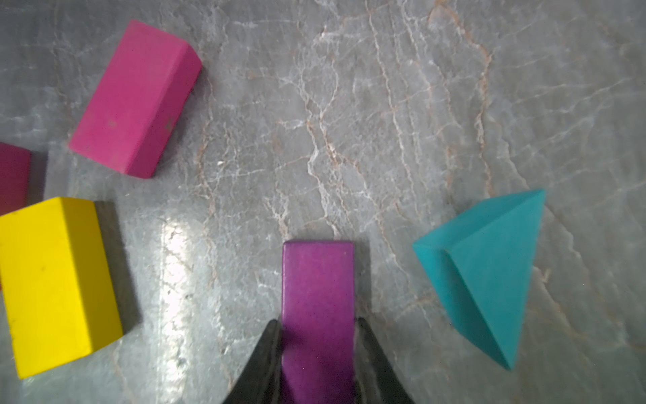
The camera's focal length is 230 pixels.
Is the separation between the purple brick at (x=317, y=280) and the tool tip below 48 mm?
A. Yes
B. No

A

